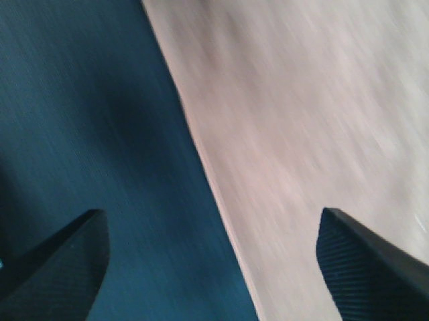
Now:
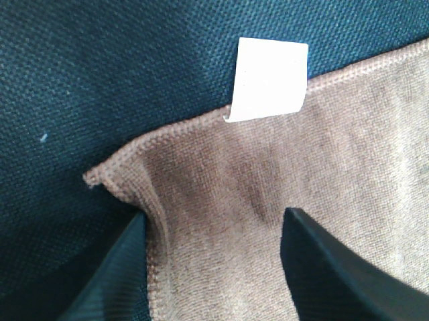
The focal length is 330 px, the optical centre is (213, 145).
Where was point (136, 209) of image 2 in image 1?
on the gripper
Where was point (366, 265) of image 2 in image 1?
on the gripper
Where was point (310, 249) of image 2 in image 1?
on the gripper
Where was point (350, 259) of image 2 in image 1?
on the gripper
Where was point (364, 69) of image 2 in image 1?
out of view
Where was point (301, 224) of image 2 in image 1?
on the gripper
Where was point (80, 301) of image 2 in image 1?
on the gripper
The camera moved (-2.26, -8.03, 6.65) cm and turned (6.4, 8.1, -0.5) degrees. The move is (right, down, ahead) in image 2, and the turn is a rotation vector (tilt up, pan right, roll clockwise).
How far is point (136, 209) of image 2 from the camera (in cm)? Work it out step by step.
Same point in image 1: it moves with the camera, so can't triangulate
Estimated depth ~ 11.4 cm
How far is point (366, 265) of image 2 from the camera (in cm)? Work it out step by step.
Same point in image 1: it moves with the camera, so can't triangulate
Estimated depth ~ 8.2 cm
